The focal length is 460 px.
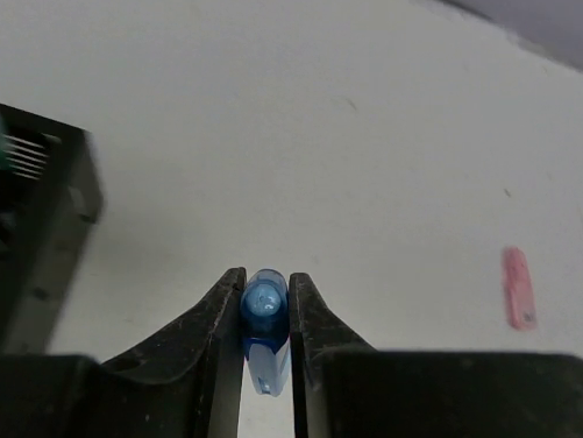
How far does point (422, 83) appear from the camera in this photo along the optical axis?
535 millimetres

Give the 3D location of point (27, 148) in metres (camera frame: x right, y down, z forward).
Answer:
(-0.160, -0.043, 0.273)

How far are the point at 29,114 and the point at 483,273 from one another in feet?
1.41

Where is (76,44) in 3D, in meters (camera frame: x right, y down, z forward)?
(-0.199, -0.161, 0.421)

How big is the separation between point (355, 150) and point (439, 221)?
11.6 centimetres

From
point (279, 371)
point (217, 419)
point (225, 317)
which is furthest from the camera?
point (279, 371)

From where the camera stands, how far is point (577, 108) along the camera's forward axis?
1.982 feet

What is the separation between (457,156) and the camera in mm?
517

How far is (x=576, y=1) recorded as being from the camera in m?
0.58

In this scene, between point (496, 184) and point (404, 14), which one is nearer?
point (496, 184)

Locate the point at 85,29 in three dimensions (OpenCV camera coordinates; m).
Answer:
(-0.194, -0.178, 0.428)

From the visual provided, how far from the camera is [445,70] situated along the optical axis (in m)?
0.55

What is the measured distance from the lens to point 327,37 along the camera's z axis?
1.680 ft

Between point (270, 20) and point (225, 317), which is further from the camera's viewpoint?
point (270, 20)

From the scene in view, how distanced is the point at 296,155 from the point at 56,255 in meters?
0.25

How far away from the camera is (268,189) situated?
434mm

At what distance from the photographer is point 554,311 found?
0.49m

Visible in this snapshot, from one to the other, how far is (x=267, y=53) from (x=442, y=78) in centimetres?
21.5

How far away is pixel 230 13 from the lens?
48.3 cm

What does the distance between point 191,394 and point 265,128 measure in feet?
1.33

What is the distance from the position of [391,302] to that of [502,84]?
1.078ft

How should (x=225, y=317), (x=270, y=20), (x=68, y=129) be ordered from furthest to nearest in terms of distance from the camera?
(x=270, y=20) → (x=68, y=129) → (x=225, y=317)

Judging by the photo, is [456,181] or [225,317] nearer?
[225,317]
